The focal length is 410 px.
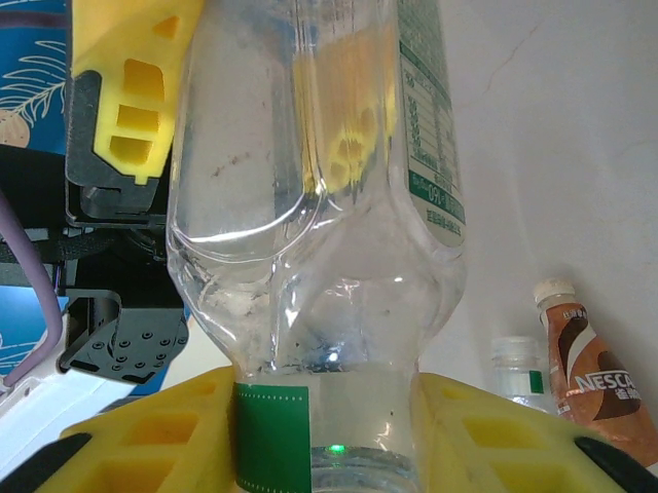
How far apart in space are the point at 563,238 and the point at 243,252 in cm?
38.6

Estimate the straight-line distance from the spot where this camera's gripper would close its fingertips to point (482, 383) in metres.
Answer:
0.370

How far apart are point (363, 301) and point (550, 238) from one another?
379mm

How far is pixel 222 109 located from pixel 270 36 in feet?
0.064

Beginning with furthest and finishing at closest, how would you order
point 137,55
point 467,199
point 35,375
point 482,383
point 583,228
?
1. point 467,199
2. point 482,383
3. point 583,228
4. point 35,375
5. point 137,55

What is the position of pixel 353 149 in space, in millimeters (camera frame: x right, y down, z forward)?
(5, -20, 84)

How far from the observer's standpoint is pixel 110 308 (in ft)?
0.785

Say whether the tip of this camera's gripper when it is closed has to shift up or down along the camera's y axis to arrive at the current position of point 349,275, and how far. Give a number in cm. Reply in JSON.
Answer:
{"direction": "up", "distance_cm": 2.8}

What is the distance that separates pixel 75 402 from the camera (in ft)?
0.877

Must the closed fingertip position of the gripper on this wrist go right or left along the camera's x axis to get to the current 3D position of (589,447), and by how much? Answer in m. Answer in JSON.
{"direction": "right", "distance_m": 0.039}

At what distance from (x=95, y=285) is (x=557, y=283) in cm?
36.1

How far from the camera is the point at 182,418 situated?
71mm

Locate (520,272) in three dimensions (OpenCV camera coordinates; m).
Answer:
(0.196, 0.027, 0.407)

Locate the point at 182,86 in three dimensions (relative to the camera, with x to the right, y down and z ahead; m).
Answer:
(-0.034, -0.038, 0.096)

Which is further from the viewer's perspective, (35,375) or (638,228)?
(638,228)

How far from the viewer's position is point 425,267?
0.083 m

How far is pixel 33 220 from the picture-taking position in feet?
0.621

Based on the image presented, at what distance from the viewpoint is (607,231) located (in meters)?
0.357

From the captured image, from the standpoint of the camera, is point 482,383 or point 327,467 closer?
point 327,467

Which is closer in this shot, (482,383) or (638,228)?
(638,228)

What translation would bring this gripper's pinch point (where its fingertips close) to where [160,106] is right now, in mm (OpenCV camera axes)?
(-45, -71, 12)

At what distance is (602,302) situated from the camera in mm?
347

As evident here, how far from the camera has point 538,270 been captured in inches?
15.53

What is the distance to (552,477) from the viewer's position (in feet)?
0.194

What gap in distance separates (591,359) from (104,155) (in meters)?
0.344

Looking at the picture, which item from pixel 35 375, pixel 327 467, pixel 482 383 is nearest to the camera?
pixel 327 467

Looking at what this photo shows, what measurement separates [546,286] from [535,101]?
212 mm
